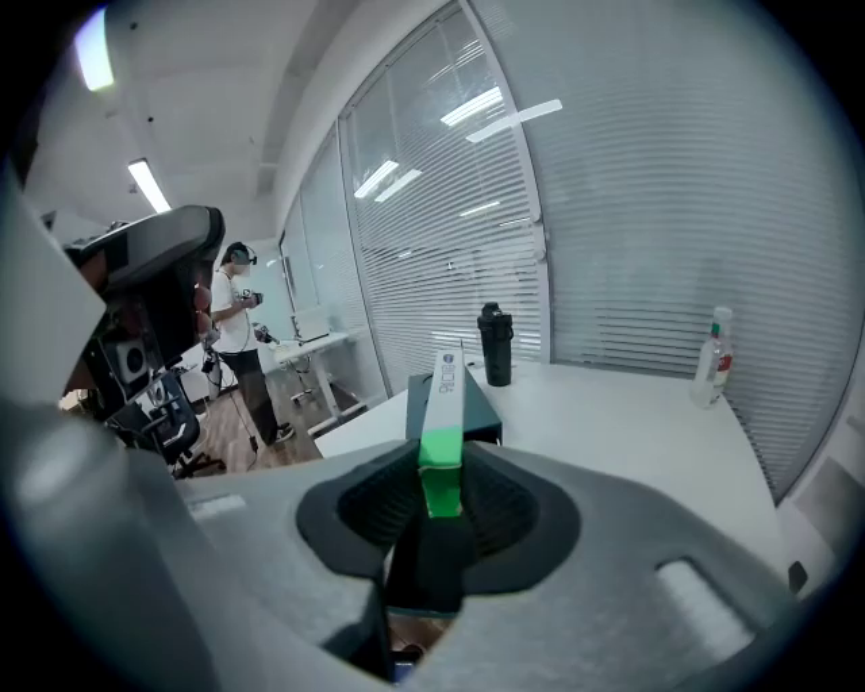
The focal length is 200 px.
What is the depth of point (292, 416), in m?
1.911
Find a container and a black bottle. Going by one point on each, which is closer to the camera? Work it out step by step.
Container: at (483, 412), depth ≈ 32.2 cm
Black bottle: at (493, 346), depth ≈ 49.1 cm
Depths: 32.2 < 49.1
Closer: container
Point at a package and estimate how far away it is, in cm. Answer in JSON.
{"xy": [446, 404], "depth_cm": 12.3}
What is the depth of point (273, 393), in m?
2.549
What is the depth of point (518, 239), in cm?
55.5
